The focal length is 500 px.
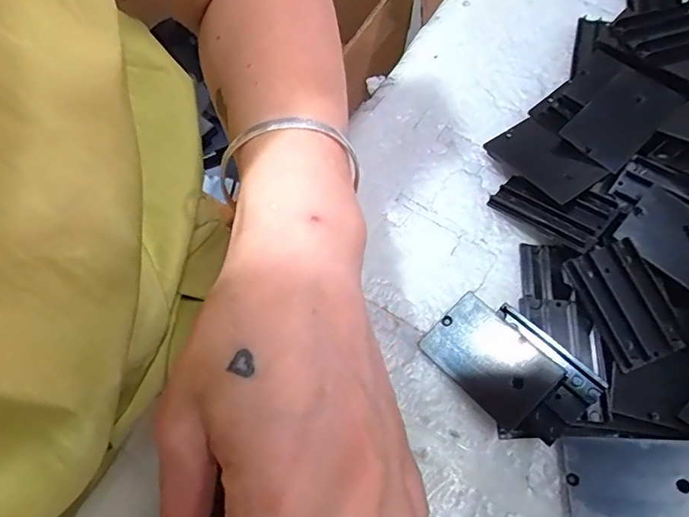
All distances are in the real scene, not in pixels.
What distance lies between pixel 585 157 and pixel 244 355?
21.2 centimetres

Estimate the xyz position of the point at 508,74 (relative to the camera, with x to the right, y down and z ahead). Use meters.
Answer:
(0.099, -0.111, 0.307)

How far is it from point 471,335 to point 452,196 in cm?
7.8

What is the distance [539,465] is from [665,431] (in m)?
0.055

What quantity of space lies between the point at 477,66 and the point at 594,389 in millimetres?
198

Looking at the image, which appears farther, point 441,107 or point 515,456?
point 441,107

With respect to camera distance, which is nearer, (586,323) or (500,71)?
(586,323)

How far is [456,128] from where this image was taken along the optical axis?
0.287 metres

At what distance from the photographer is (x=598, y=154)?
0.265 metres

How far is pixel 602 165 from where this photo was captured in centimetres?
26.5

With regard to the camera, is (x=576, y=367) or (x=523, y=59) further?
(x=523, y=59)

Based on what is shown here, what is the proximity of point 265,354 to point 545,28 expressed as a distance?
288mm

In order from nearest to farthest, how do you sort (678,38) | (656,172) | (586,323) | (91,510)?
(91,510)
(586,323)
(656,172)
(678,38)

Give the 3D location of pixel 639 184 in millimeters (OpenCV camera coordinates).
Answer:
(152, -38, 263)

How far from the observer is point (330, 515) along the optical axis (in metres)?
0.135

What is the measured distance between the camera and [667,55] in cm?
28.6

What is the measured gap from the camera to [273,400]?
0.457 feet

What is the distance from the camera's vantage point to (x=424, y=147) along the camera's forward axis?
28.5 cm

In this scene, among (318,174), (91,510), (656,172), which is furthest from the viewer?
(656,172)

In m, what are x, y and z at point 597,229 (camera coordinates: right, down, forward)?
(0.124, -0.014, 0.249)

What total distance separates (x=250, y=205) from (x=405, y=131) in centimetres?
14.8

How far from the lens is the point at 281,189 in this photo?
168mm

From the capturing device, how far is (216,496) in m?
0.165
